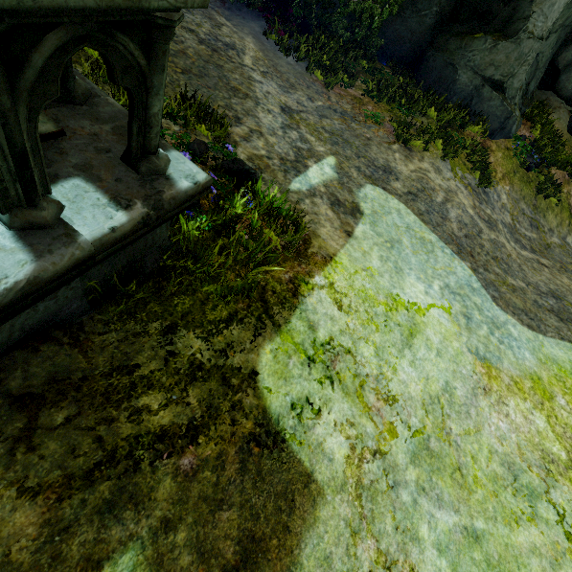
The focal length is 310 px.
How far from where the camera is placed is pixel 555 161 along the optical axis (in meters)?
9.34

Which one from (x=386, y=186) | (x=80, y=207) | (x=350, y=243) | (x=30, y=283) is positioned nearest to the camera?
(x=30, y=283)

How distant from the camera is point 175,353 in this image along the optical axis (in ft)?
7.23

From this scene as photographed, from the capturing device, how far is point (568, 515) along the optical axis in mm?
3043

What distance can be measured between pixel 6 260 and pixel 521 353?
5794mm

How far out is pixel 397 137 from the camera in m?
7.03

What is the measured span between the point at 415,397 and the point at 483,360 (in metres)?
1.54

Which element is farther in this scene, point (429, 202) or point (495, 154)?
point (495, 154)

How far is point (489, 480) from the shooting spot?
304cm

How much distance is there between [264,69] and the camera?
6.56 meters

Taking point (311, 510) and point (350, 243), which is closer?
point (311, 510)

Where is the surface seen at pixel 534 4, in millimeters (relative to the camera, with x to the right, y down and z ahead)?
(6033, -6858, 7370)

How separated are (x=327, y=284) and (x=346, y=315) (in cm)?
42

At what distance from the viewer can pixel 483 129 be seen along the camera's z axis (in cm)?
847

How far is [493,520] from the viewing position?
281cm

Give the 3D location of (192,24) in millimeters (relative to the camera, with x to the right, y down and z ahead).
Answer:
(-1884, -5237, 5991)

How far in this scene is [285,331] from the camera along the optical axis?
2.85 meters

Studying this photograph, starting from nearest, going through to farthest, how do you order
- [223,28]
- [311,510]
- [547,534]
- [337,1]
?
[311,510]
[547,534]
[223,28]
[337,1]

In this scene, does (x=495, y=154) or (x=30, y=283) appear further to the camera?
(x=495, y=154)

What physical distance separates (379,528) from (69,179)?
3.08m

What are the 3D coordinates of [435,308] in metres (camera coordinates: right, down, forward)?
(2.07, 0.32, 4.28)

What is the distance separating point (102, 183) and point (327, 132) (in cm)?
558

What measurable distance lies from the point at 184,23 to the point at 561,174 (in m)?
11.7
